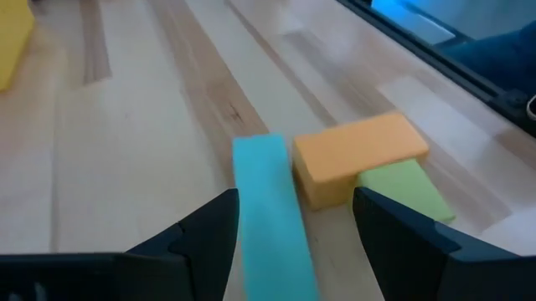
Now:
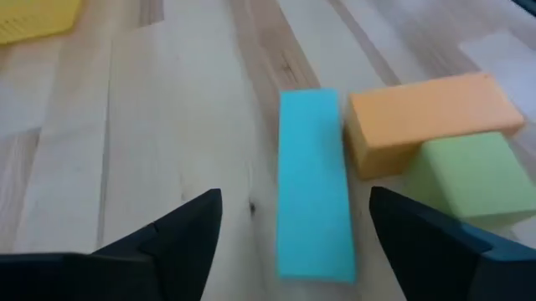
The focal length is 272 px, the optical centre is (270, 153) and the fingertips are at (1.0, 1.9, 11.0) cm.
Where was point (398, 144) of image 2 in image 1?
[339, 177]
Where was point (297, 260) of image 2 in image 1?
[264, 296]
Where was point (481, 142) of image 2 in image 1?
[402, 168]
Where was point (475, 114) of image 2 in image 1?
[395, 146]
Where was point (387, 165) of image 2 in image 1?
[332, 197]
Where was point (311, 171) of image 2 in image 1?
[268, 210]
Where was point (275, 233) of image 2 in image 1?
[240, 273]
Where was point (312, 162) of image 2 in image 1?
[269, 202]
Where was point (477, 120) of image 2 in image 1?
[397, 151]
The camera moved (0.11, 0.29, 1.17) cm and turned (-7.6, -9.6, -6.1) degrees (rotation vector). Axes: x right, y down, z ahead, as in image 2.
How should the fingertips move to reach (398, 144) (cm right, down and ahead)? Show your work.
In image 1: (339, 177)
Lens distortion: small
With the camera's turn undone = (339, 177) rotated by (7.6, 9.6, 6.1) degrees = (388, 151)
Shift in x = 388 − 398 = -10 px
Pixels from centre = 388 − 270 = 118 px
Depth = (focal length × move right − pixels from centre × move ahead) ÷ shift = (272 × 0.11 − 118 × 1.17) ÷ (-10) = (29.92 − 138.06) ÷ (-10) = -108.14 ÷ (-10) = 10.8 cm
Right of the camera = (x − centre x) × depth ÷ focal length = (398 − 270) × 10.8 ÷ 272 = 5.1 cm
Down from the camera = (y − centre y) × depth ÷ focal length = (144 − 153) × 10.8 ÷ 272 = -0.4 cm
Offset = (right, down, depth) − fingertips = (5.1, -0.4, 10.8) − (1.0, 1.9, 11.0) = (4.1, -2.3, -0.2) cm
Between the fingers? no
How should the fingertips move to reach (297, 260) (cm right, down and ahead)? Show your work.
In image 1: (264, 296)
Lens distortion: small
With the camera's turn undone = (264, 296) rotated by (7.6, 9.6, 6.1) degrees = (296, 254)
Shift in y = 254 − 260 = -6 px, too small to triangulate
Estimated depth ≈ 10.0 cm
Right of the camera = (x − centre x) × depth ÷ focal length = (297 − 270) × 10.0 ÷ 272 = 1.0 cm
Down from the camera = (y − centre y) × depth ÷ focal length = (260 − 153) × 10.0 ÷ 272 = 3.9 cm
Offset = (right, down, depth) − fingertips = (1.0, 3.9, 10.0) − (1.0, 1.9, 11.0) = (0.0, 2.0, -1.0) cm
Between the fingers? maybe
